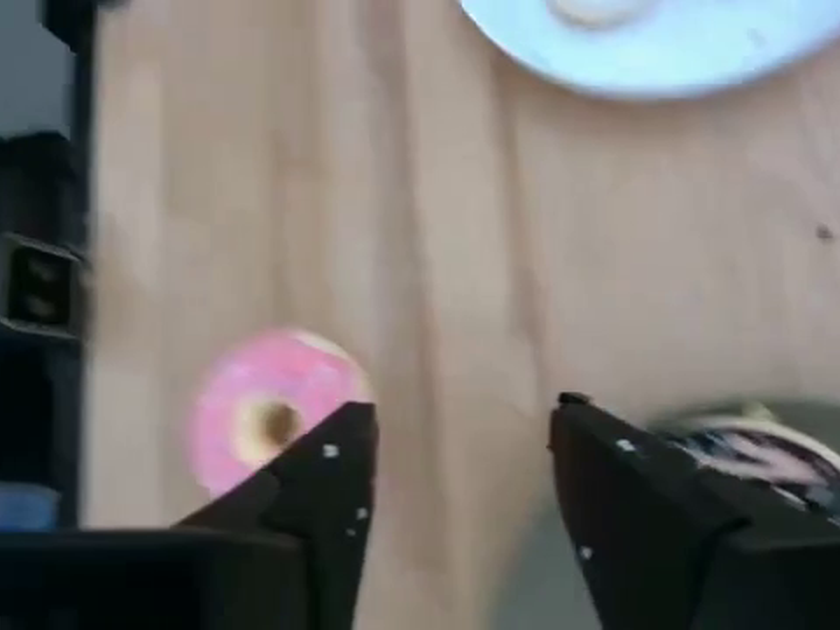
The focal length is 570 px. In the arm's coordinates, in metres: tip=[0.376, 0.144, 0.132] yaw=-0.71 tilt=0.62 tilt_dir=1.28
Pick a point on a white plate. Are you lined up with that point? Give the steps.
White plate: pixel (699, 46)
Where the gripper would land, going straight down: (525, 425)
Offset right in the picture: about 0.079 m
Offset up in the picture: about 0.155 m
Picture right, in the arm's axes = (cos(yaw), sin(yaw)) = (cos(-0.71), sin(-0.71)) = (0.758, -0.652)
Picture up, in the arm's axes = (-sin(yaw), cos(yaw)) = (0.652, 0.758)
Move = offset right * picture right + offset up * picture up = 0.079 * (0.758, -0.652) + 0.155 * (0.652, 0.758) = (0.161, 0.066) m
New position = tip + move = (0.376, 0.144) + (0.161, 0.066) = (0.537, 0.210) m
Distance to move = sqrt(0.161^2 + 0.066^2) = 0.174 m
Lined up (within 0.02 m)? 0.174 >= 0.02, so no
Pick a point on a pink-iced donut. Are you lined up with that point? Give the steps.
Pink-iced donut: pixel (284, 382)
Where the gripper would land, going straight down: (525, 425)
Offset right in the picture: about -0.095 m
Offset up in the picture: about 0.017 m
Picture right, in the arm's axes = (cos(yaw), sin(yaw)) = (cos(-0.71), sin(-0.71)) = (0.758, -0.652)
Picture up, in the arm's axes = (-sin(yaw), cos(yaw)) = (0.652, 0.758)
Move = offset right * picture right + offset up * picture up = -0.095 * (0.758, -0.652) + 0.017 * (0.652, 0.758) = (-0.061, 0.075) m
New position = tip + move = (0.376, 0.144) + (-0.061, 0.075) = (0.315, 0.219) m
Distance to move = sqrt((-0.061)^2 + 0.075^2) = 0.097 m
Lined up (within 0.02 m)? 0.097 >= 0.02, so no
